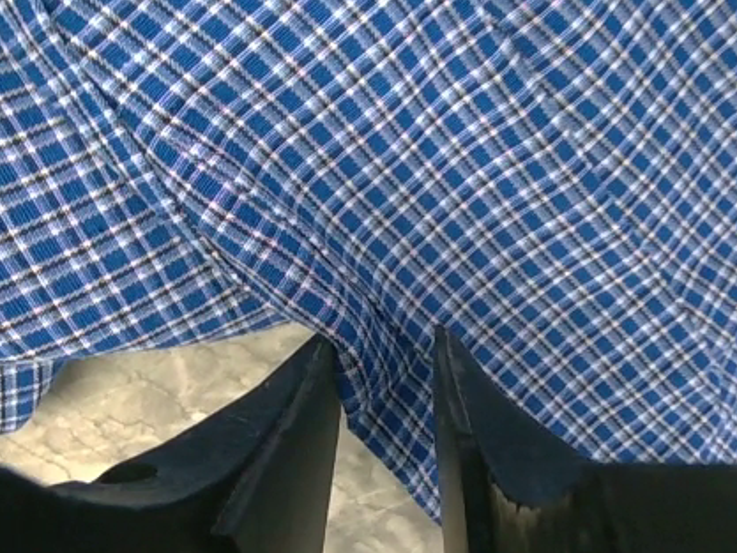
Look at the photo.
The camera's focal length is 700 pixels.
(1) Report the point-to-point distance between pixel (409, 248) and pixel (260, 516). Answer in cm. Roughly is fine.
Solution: 8
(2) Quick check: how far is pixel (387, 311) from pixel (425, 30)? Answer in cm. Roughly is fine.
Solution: 6
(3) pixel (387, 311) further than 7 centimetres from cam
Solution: yes
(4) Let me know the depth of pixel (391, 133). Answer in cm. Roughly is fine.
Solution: 14
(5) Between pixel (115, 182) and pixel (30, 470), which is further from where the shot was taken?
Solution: pixel (30, 470)
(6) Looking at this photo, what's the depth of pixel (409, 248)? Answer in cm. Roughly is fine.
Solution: 15
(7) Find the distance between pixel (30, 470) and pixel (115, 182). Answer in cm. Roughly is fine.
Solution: 9
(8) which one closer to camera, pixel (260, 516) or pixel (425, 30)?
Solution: pixel (260, 516)
